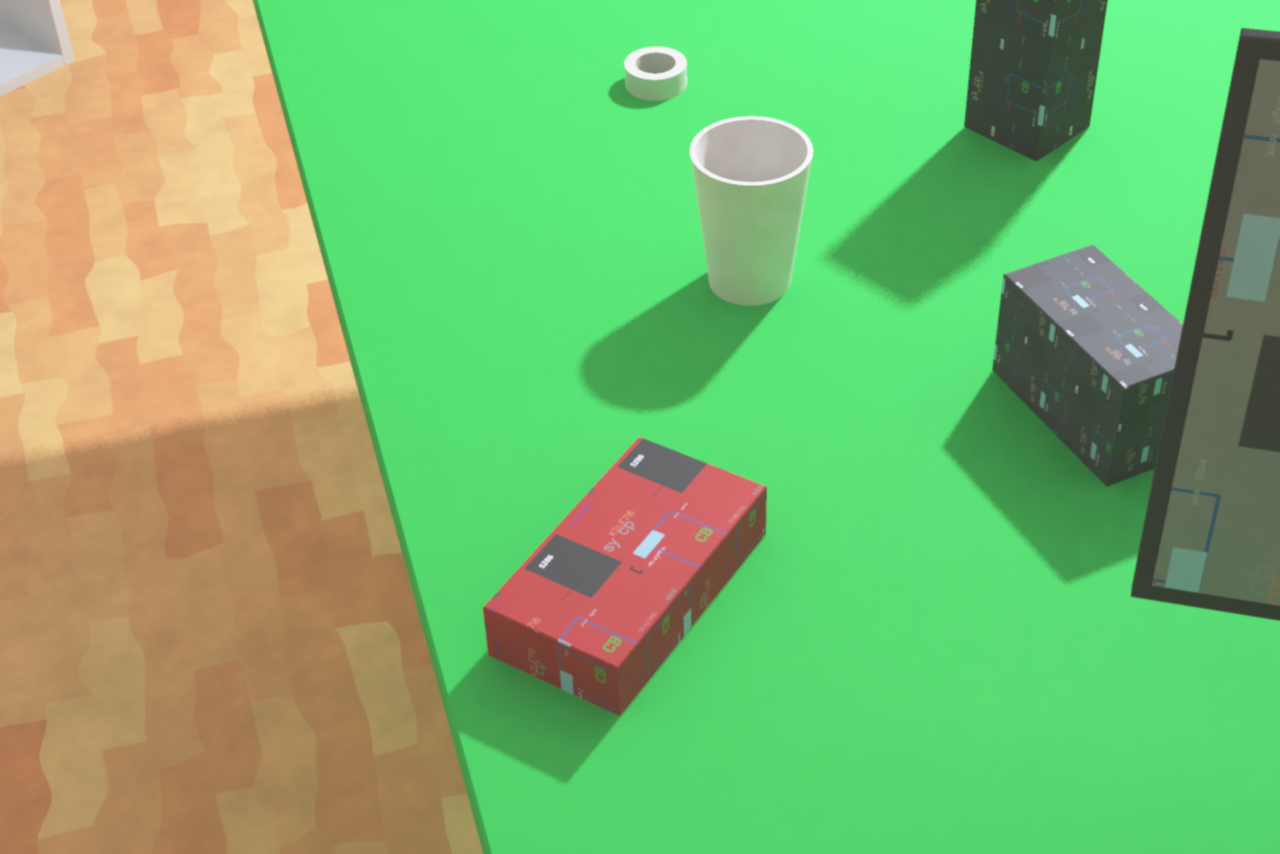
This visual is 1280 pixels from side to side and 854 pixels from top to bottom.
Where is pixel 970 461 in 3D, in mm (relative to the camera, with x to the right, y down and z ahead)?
(203, 21, 1224)

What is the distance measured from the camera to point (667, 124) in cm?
151.5

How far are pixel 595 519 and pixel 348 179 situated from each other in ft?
1.482

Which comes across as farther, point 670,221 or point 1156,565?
point 670,221

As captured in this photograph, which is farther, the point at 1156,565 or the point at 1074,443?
the point at 1074,443

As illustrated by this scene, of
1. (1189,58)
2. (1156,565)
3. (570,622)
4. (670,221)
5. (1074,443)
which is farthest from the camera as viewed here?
(1189,58)

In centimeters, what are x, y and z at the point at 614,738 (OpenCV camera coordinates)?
(-1.4, 16.7, 106.8)

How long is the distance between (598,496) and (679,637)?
97 millimetres

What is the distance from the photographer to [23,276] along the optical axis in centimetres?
246.7

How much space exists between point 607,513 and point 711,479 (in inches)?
2.60

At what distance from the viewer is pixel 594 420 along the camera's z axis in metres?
1.262

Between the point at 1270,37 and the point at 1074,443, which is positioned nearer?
the point at 1270,37

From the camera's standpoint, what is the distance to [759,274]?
1325mm

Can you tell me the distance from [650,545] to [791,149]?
33.6cm

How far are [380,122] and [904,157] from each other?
400 millimetres

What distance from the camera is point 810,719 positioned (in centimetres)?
107.4

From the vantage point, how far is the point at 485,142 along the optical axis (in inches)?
59.20

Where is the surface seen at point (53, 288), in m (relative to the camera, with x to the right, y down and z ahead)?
(-0.721, -0.170, 2.447)

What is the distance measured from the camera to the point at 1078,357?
3.888 feet

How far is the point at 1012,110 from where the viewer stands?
145.6 cm

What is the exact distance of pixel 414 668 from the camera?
6.445ft

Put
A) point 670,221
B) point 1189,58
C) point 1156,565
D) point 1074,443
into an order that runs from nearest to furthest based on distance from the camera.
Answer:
point 1156,565 → point 1074,443 → point 670,221 → point 1189,58

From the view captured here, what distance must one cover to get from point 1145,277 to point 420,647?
90.3 cm
